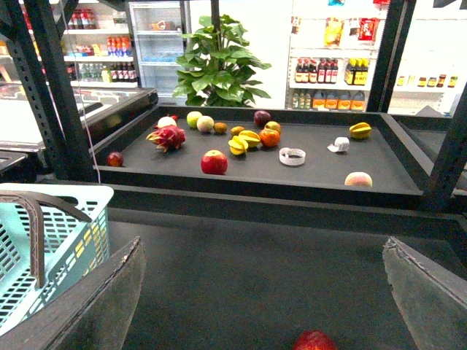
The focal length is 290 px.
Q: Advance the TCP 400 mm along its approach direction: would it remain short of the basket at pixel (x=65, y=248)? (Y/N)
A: N.
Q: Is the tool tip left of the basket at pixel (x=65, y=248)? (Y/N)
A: N.
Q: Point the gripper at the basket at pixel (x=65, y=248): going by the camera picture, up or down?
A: Down.
